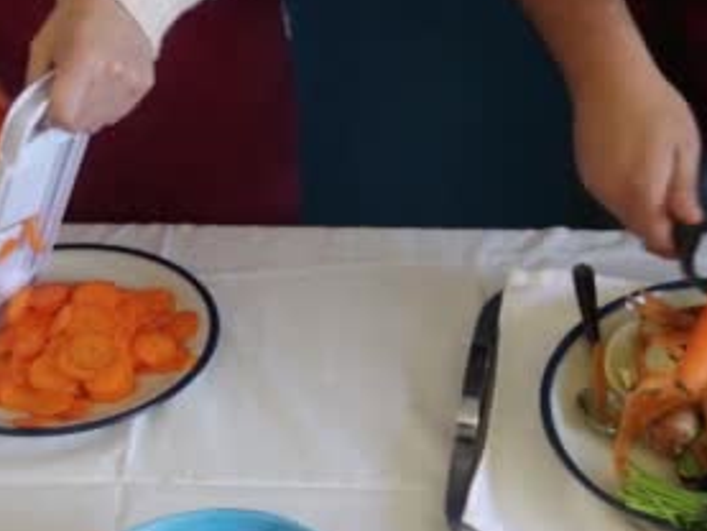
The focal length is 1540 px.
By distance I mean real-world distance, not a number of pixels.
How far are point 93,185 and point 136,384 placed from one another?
392 millimetres

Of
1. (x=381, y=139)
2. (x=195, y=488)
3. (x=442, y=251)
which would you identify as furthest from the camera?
(x=381, y=139)

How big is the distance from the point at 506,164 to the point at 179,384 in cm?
89

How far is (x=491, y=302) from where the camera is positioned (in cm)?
123

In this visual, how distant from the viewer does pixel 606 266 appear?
50.8 inches

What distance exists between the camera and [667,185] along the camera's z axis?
106 centimetres

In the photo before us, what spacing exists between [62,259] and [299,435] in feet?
1.02

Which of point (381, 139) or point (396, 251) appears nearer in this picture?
point (396, 251)

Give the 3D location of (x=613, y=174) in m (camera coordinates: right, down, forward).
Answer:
(0.19, -0.06, 1.09)

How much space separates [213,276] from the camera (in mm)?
1314

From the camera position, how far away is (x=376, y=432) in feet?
3.71

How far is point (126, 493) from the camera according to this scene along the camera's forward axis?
1.09 metres

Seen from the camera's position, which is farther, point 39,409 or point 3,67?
point 3,67

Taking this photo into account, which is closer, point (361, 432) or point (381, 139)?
point (361, 432)

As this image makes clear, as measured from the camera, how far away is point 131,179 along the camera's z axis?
152 centimetres

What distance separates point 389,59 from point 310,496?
36.0 inches

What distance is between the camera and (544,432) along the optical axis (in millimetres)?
1096

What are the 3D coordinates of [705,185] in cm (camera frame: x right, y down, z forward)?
(33, -8, 145)

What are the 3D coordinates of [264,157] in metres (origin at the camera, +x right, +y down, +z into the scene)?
(-0.09, -0.11, 1.54)

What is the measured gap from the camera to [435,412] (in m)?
1.15

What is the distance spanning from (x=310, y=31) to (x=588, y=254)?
681 millimetres

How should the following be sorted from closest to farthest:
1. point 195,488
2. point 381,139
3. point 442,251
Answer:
point 195,488, point 442,251, point 381,139

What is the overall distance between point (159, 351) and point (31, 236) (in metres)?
0.13
